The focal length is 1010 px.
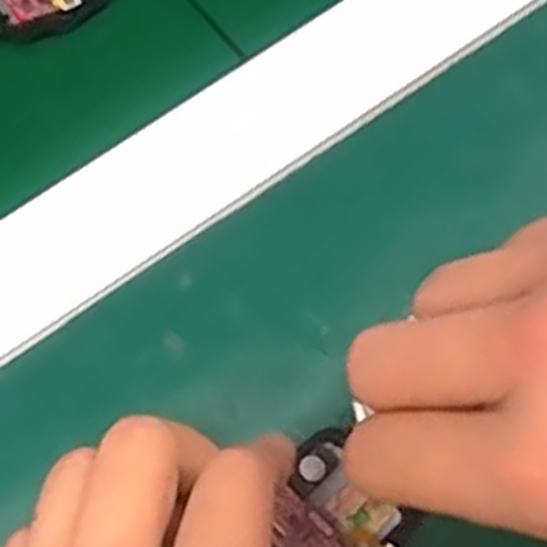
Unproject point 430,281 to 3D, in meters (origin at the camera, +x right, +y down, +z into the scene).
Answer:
(0.039, 0.002, 0.258)

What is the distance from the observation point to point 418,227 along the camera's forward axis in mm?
322

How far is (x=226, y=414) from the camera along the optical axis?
29.9 centimetres

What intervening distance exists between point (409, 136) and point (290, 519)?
5.18 inches

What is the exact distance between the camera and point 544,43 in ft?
1.148

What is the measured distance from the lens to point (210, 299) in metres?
0.311

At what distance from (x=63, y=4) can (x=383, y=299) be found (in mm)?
149

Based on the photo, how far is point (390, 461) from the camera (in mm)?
224

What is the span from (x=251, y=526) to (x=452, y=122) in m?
0.165

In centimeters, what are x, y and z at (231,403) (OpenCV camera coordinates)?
(-1.3, 3.9, 30.1)

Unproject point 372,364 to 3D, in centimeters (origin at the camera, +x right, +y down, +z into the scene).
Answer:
(2.3, 2.1, 23.5)

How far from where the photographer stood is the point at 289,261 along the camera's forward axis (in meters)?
0.314

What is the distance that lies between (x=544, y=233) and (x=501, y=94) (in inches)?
4.71

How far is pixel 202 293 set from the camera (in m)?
0.311

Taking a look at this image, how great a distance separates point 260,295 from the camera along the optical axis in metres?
0.311

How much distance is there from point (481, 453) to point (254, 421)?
0.348ft

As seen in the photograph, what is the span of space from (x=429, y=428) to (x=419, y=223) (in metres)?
0.115

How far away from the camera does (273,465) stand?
248 mm
